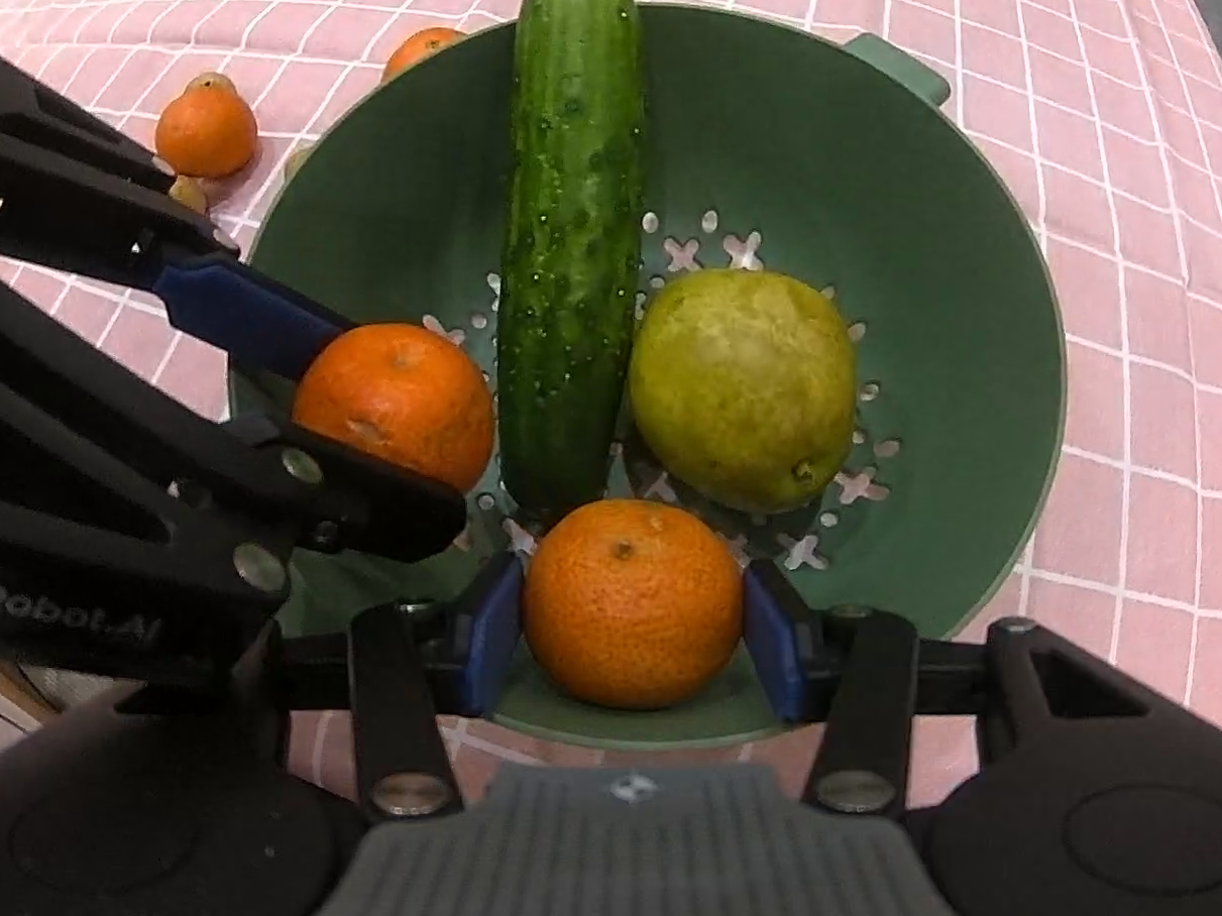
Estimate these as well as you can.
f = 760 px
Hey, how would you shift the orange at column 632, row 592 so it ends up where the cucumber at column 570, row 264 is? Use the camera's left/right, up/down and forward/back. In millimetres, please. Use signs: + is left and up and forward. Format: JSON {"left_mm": 15, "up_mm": 67, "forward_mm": 50}
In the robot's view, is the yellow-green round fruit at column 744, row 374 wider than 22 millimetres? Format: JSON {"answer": true}
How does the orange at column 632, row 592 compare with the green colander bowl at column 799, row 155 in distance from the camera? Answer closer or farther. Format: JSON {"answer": "closer"}
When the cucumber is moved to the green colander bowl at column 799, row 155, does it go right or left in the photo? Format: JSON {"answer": "right"}
